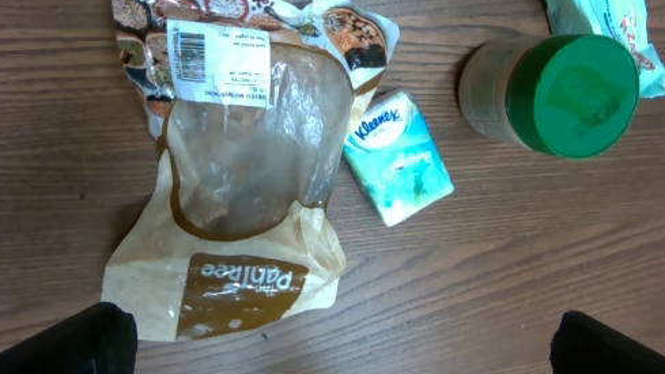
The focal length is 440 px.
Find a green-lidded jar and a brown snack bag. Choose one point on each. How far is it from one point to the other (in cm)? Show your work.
Green-lidded jar: pixel (548, 86), depth ≈ 22.7 cm
Brown snack bag: pixel (254, 70), depth ≈ 22.0 cm
Gap in the image plane ≈ 15.0 cm
Depth gap = 22.7 − 22.0 = 0.7 cm
Total distance = √(gap in the image plane² + depth gap²) = √(15.0² + 0.7²) = 15.0 cm
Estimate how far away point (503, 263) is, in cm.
35.0
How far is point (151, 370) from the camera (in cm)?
30.6
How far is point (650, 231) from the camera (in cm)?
37.7
